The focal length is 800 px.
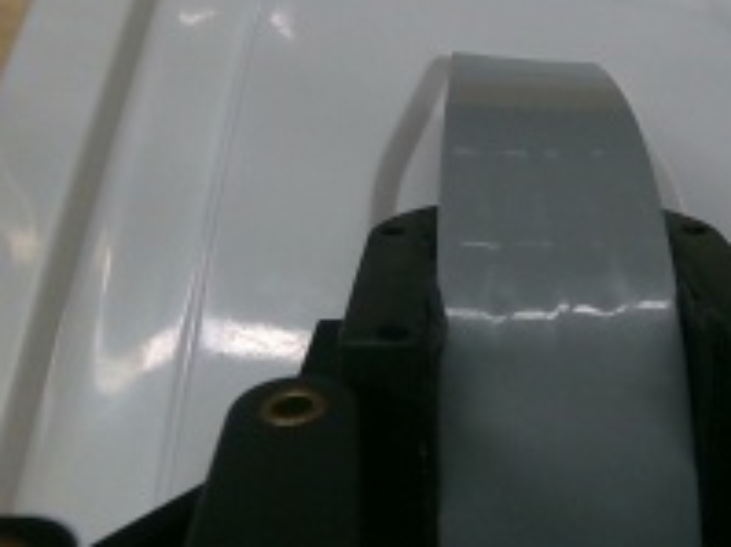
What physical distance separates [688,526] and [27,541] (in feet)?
0.179

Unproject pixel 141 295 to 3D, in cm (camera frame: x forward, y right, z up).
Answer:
(14.4, -3.8, -0.4)

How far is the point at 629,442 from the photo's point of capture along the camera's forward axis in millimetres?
73

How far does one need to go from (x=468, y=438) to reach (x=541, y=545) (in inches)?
0.45

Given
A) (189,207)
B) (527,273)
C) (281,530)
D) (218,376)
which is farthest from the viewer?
(189,207)

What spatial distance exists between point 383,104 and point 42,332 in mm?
76

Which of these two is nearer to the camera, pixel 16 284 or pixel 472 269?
pixel 472 269

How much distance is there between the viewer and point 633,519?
7.2 centimetres

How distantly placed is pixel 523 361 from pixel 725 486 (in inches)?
0.87

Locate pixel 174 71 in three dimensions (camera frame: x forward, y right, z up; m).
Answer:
(0.169, -0.039, 0.042)

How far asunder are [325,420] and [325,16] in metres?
0.125

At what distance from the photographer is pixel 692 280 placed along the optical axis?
0.079 m

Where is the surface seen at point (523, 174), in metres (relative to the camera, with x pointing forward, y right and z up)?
(0.090, 0.018, 0.011)

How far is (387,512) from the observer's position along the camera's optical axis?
7.6cm

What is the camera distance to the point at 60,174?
0.152 m

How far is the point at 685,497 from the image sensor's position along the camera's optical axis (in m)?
0.072

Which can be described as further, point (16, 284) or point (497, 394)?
point (16, 284)

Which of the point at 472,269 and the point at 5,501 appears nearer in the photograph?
the point at 472,269

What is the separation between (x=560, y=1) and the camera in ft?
0.569

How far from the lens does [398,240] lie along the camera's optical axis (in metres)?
0.094

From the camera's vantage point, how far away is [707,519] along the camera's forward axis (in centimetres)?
7.3

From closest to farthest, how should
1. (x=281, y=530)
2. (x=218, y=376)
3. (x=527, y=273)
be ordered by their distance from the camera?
(x=281, y=530) → (x=527, y=273) → (x=218, y=376)

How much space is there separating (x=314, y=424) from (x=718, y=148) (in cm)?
12.6
